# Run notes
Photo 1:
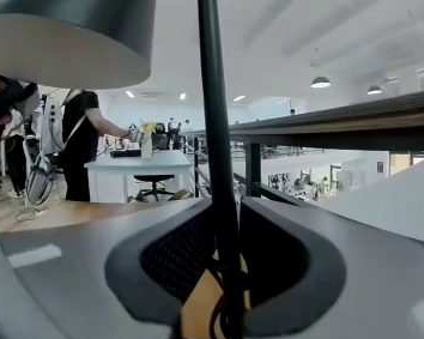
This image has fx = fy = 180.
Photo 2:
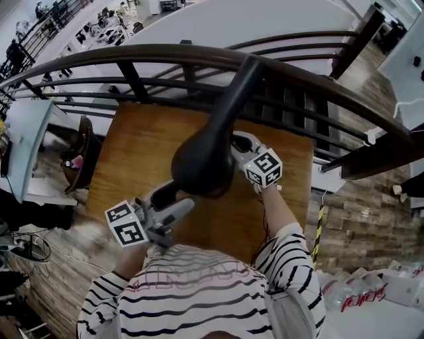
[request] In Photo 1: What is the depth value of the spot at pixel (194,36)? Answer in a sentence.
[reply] It's about 4.41 m away.
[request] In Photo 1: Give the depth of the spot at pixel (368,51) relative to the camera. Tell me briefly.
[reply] 3.68 m, roughly.
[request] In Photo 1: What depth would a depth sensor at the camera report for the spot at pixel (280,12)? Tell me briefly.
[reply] Looks like 3.13 m.
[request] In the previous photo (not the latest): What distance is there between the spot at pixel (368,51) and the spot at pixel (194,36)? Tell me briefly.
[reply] Looks like 5.71 m.
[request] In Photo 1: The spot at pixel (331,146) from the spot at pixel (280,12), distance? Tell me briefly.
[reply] Just about 4.91 m.
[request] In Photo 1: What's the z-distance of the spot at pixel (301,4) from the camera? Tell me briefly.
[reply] Around 2.71 m.
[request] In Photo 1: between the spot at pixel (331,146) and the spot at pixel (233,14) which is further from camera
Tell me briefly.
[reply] The spot at pixel (233,14), I'd say.
